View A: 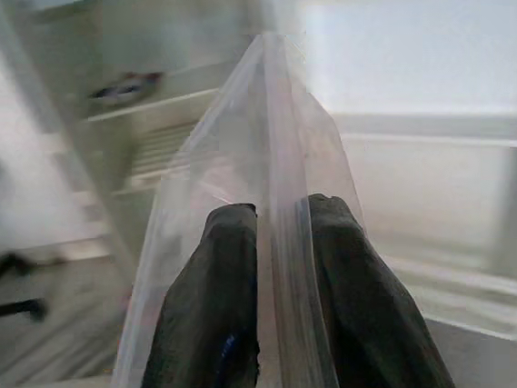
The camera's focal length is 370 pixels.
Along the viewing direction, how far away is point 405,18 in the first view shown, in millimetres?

436

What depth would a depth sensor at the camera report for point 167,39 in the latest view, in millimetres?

869

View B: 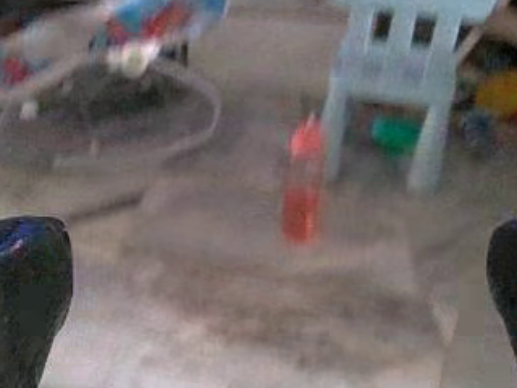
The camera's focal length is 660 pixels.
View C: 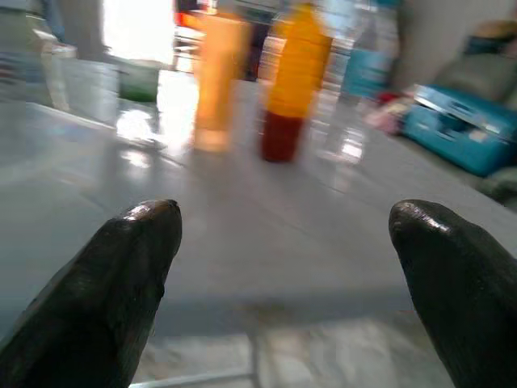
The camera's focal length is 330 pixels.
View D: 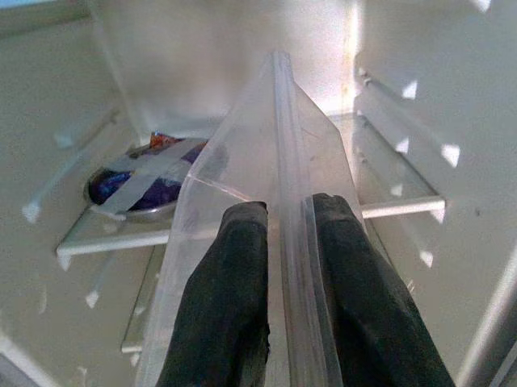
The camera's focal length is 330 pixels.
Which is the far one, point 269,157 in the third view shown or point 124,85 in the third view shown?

point 269,157 in the third view shown

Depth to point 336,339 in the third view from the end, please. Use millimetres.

1180

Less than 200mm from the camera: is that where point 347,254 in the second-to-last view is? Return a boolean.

false

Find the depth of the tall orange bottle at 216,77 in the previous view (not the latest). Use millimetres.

371

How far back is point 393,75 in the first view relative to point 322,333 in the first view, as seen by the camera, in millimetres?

417

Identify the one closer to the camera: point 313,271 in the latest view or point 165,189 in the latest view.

point 313,271 in the latest view

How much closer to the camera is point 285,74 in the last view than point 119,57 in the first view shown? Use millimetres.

749

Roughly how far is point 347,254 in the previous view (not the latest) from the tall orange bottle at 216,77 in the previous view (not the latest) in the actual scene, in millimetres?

240

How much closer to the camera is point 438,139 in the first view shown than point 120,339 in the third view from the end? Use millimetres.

683

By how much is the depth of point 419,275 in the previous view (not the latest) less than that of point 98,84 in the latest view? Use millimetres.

327

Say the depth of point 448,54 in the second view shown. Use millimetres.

1420

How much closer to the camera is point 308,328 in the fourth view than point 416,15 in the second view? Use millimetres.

1309

